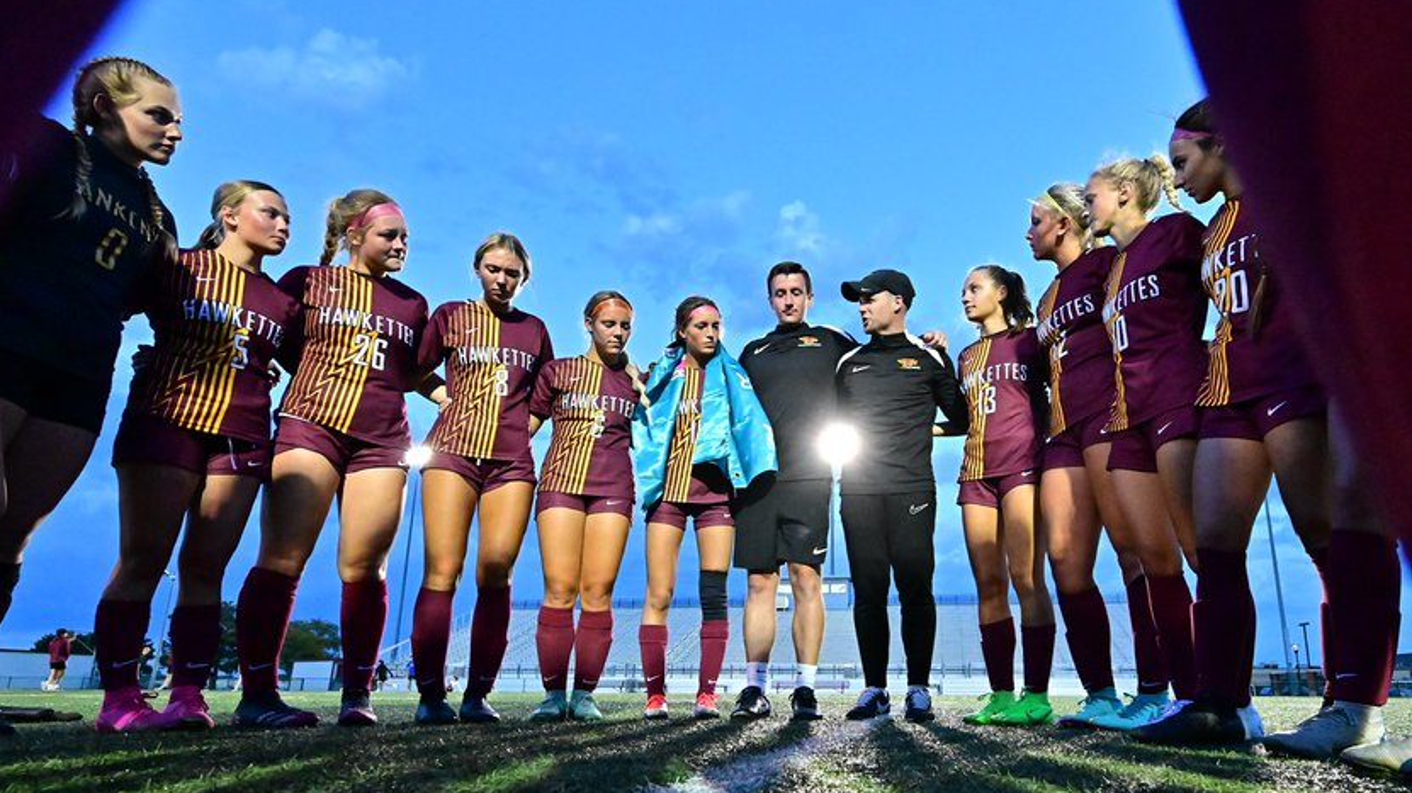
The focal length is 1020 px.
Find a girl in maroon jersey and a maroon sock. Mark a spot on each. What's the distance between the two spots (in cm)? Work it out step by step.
Girl in maroon jersey: at (1302, 469), depth ≈ 231.0 cm
Maroon sock: at (1363, 613), depth ≈ 215.0 cm
Offset across the image ≈ 31.5 cm
Depth offset = 231.0 - 215.0 = 16.0 cm
Distance = sqrt(offset across the image^2 + depth offset^2) = sqrt(31.5^2 + 16.0^2) = 35.3 cm
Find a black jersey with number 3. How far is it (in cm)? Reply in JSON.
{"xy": [70, 253], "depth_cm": 249.2}
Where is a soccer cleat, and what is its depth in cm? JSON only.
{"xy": [1202, 725], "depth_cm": 240.2}
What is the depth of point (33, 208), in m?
2.410
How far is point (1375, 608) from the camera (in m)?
2.139
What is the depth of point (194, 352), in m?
2.897
